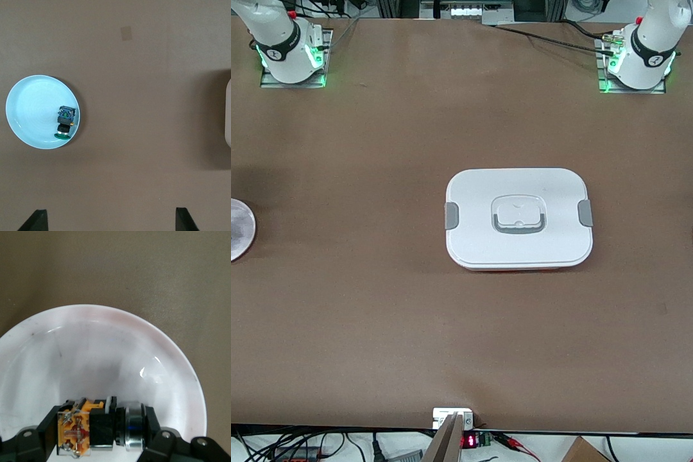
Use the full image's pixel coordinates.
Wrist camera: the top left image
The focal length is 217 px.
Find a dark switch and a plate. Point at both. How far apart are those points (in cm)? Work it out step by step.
Dark switch: pixel (65, 121), depth ≈ 51.9 cm
Plate: pixel (30, 105), depth ≈ 54.9 cm
Difference across the image ≈ 10.7 cm
Depth difference = 54.9 − 51.9 = 3.0 cm
Distance = √(difference across the image² + depth difference²) = √(10.7² + 3.0²) = 11.1 cm
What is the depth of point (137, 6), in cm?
48.1
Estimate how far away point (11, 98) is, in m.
0.538
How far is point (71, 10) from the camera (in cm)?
49.0
